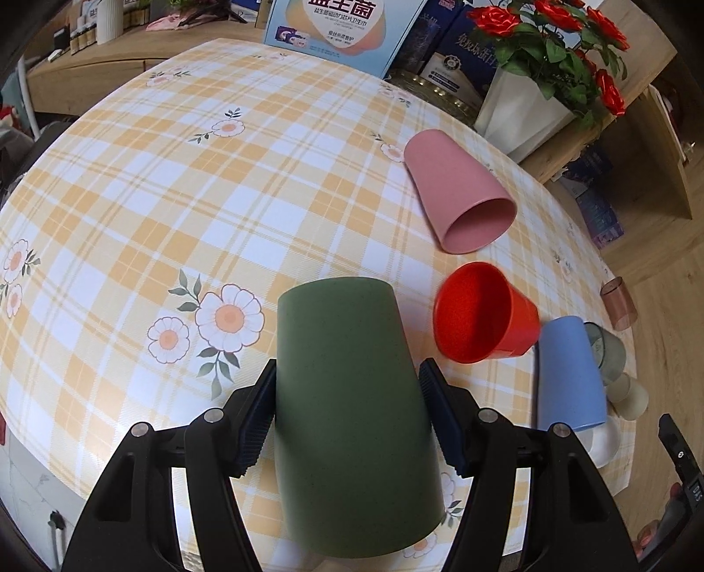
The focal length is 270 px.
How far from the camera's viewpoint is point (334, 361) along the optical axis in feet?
0.307

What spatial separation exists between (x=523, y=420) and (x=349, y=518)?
19.9 cm

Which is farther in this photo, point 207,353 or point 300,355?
point 207,353

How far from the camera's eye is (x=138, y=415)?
0.100m

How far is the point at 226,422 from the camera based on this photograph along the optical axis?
0.246 ft

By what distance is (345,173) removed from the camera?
216mm

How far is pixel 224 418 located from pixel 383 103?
387mm

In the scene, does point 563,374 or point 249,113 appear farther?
point 249,113

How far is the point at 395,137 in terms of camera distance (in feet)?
0.884

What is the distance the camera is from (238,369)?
132 millimetres

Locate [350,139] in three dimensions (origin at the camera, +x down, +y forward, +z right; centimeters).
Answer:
(-15.2, 23.9, 0.0)

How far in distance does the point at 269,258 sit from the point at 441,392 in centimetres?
12.4

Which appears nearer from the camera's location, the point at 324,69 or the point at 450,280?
the point at 450,280

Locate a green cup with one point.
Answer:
[348,396]

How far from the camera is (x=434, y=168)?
193 mm

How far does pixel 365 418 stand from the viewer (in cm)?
8.4

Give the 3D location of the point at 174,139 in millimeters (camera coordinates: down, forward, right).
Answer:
(-133, 170, -153)

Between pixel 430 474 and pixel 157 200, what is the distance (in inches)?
8.76
